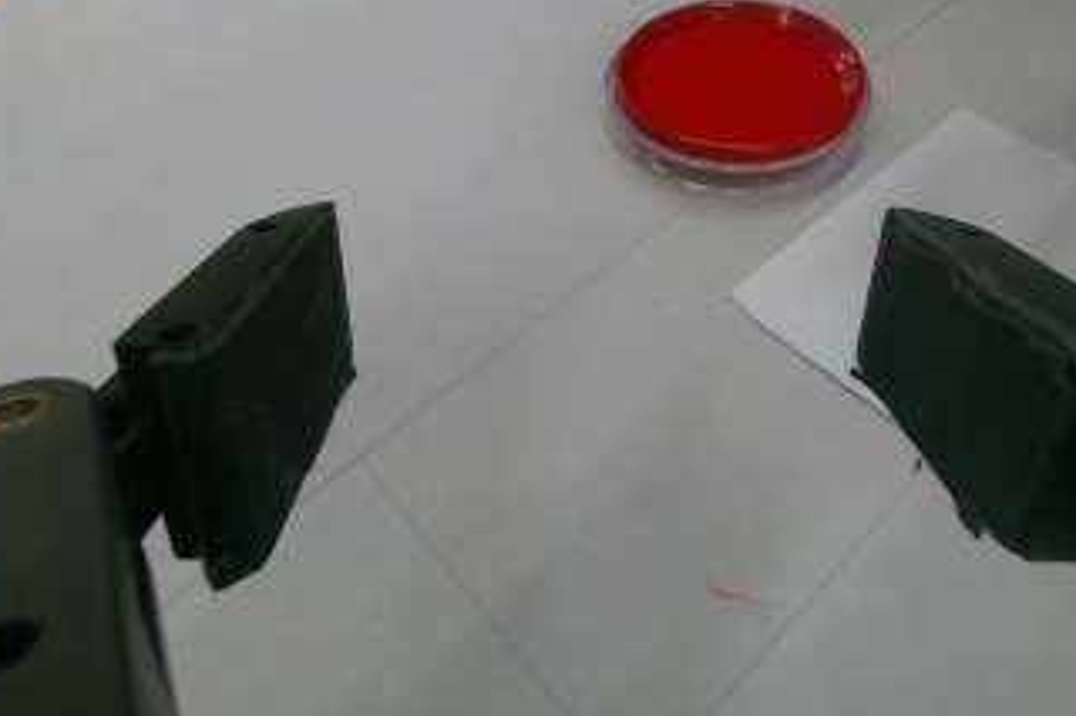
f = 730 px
viewer distance to the round red dish ... 22 cm
object width the round red dish ... 8 cm
